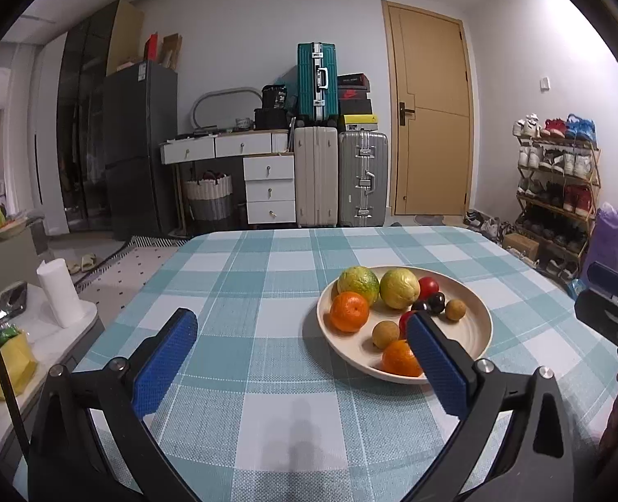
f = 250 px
| the spot at pixel (x=431, y=433) depth from viewpoint (feet) | 0.5 |
| the spot at pixel (x=232, y=73) distance to camera (feet) | 5.5 |
| the spot at pixel (x=127, y=135) depth estimate (feet) | 4.8 |
| closer to viewer the spot at pixel (x=453, y=181) vs the spot at pixel (x=327, y=170) | spot at pixel (x=327, y=170) |
| measured depth of the spot at pixel (x=107, y=338) (feet) | 0.8 |
| Euclidean distance the spot at pixel (x=232, y=73) to the spot at pixel (x=345, y=406) (feet) | 7.6 |
| d(the spot at pixel (x=107, y=338), the spot at pixel (x=453, y=181)) (feet) | 9.3 |
